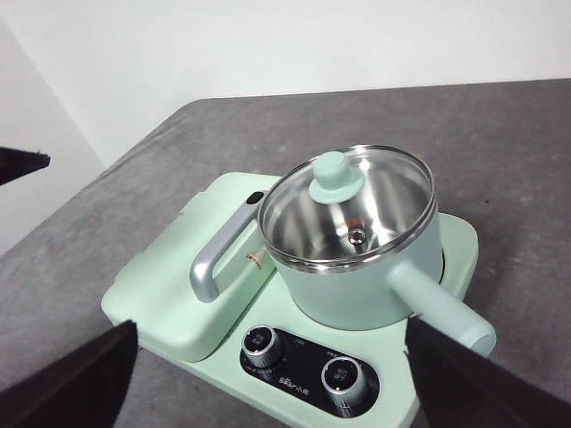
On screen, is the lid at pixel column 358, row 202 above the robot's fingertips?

yes

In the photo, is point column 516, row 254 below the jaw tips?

no

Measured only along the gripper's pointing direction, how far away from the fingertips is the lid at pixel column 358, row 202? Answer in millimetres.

260 mm

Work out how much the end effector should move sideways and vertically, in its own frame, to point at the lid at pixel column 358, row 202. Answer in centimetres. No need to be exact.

8 cm to the right and 4 cm down

